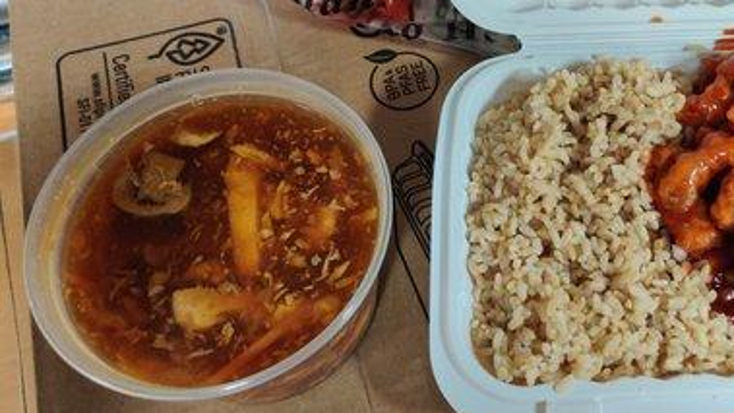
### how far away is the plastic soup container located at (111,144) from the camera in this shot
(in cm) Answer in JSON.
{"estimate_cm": 38.4}

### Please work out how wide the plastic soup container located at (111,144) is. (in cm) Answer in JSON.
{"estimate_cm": 12.2}

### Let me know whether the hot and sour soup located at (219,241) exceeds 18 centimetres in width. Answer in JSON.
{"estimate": false}

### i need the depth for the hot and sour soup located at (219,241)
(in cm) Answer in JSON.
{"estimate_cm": 37.3}

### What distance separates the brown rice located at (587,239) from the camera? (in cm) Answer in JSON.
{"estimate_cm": 37.0}

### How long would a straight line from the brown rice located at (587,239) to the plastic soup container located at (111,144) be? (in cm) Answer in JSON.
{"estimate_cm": 16.7}

